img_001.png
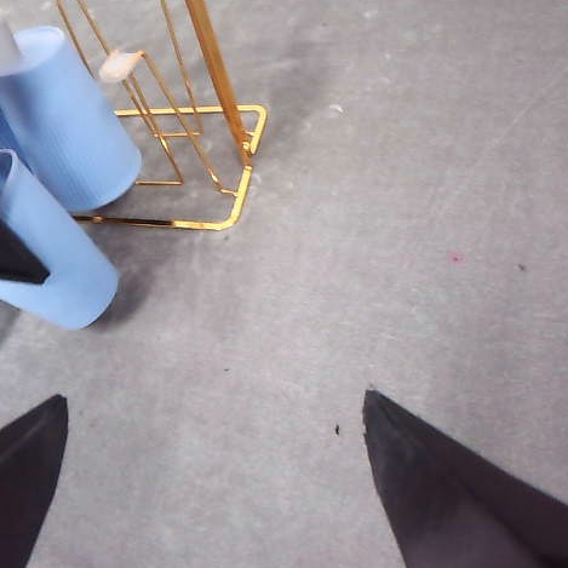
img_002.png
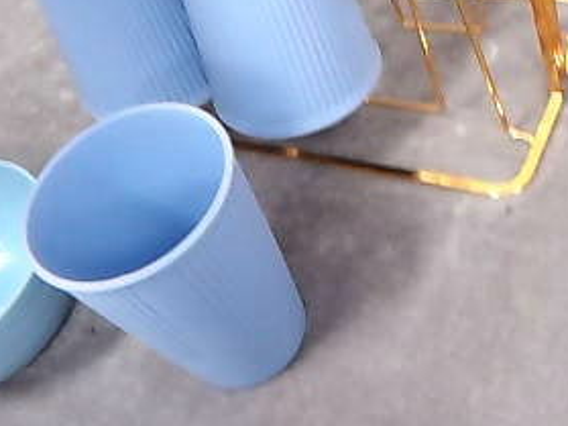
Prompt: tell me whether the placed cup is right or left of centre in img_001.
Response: left

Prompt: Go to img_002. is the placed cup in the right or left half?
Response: left

